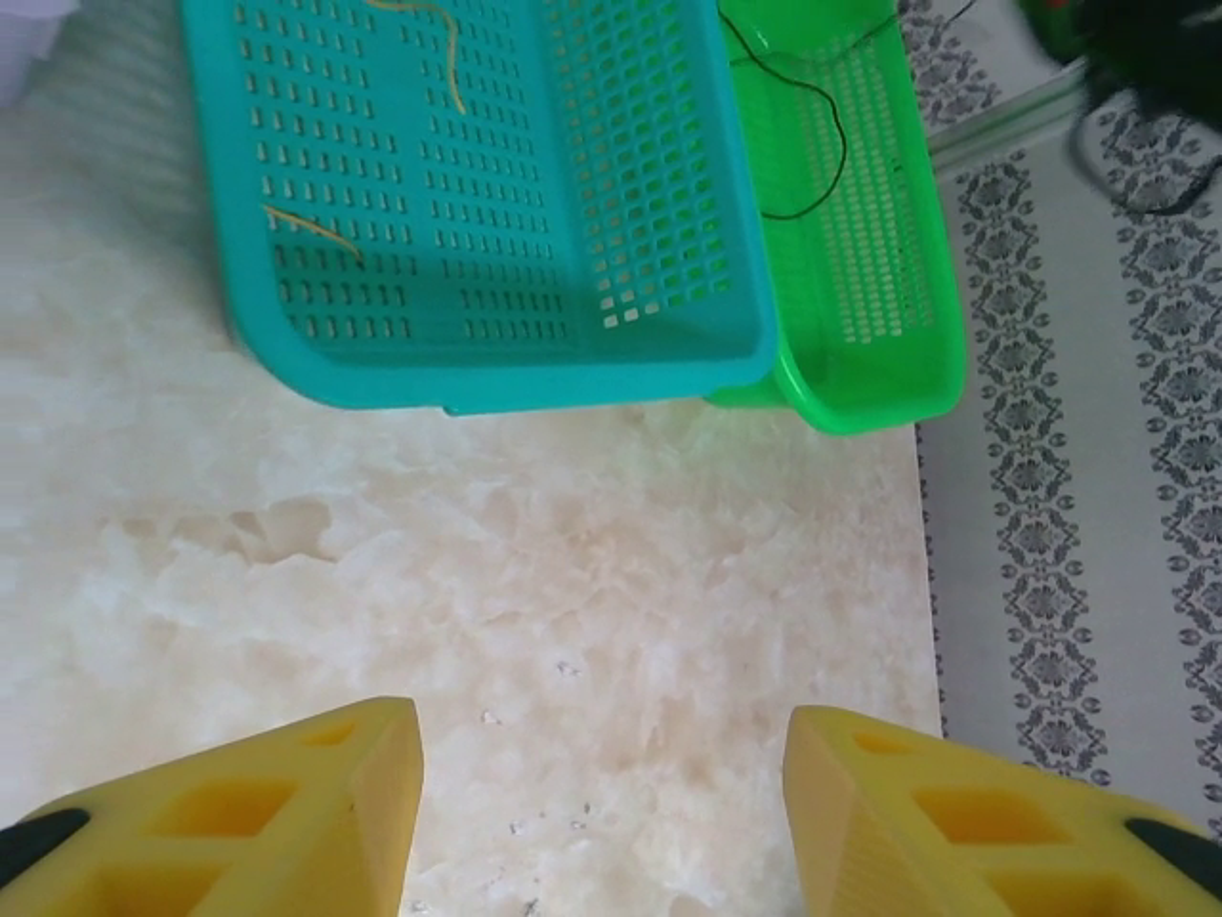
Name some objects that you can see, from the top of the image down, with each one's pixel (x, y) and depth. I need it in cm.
1. teal plastic basket: [459, 207]; 37.9 cm
2. green plastic basket: [871, 316]; 59.9 cm

